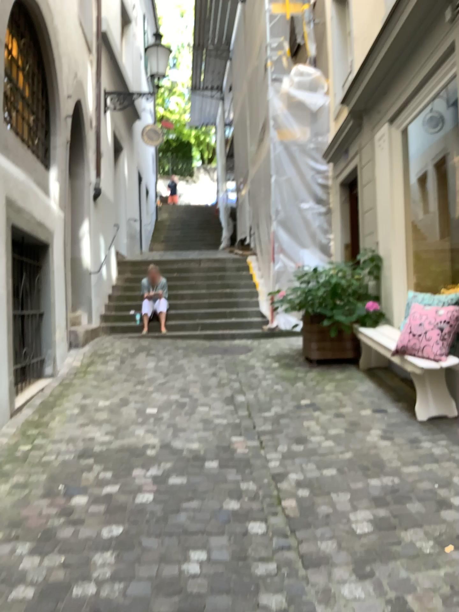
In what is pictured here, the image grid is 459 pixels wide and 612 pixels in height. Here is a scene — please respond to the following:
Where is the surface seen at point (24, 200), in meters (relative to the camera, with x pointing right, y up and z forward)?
(-1.75, 0.87, 4.35)

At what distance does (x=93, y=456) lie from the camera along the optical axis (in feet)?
10.7

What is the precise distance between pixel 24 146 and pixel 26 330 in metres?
1.59

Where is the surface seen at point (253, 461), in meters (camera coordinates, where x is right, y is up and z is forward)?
(0.14, -0.97, 3.17)

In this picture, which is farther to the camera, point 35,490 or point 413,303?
point 413,303

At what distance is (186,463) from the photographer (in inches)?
123

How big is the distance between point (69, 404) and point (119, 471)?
1.55 meters

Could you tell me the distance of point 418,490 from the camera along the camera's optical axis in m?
2.65

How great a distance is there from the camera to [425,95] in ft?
13.9

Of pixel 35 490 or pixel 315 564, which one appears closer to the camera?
pixel 315 564

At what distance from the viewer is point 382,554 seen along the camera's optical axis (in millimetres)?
2160

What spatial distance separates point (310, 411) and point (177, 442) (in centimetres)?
114

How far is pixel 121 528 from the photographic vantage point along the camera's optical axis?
2.40 metres

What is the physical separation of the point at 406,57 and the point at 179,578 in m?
4.20

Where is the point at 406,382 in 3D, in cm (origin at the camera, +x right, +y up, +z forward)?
(150, -67, 439)

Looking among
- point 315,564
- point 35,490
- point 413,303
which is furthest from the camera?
point 413,303

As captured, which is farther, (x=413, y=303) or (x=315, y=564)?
(x=413, y=303)

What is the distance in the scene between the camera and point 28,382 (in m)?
4.54

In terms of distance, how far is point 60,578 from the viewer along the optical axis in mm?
2035

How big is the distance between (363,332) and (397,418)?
3.53 ft

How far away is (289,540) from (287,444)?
110 cm

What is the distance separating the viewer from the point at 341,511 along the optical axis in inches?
98.9

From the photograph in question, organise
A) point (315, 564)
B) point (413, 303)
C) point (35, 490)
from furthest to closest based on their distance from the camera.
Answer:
point (413, 303) > point (35, 490) > point (315, 564)
